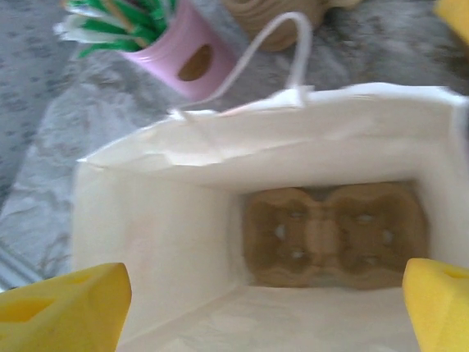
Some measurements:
Q: teleop here, will the brown cardboard cup carrier located at 336,233 fit between the pads at 7cm open?
A: No.
Q: Longest side of the brown cardboard cup carrier located at 336,233 — how long?
A: 20.2cm.
Q: how far away is the brown cardboard cup carrier located at 336,233 from the camera in this shot
A: 34.6cm.
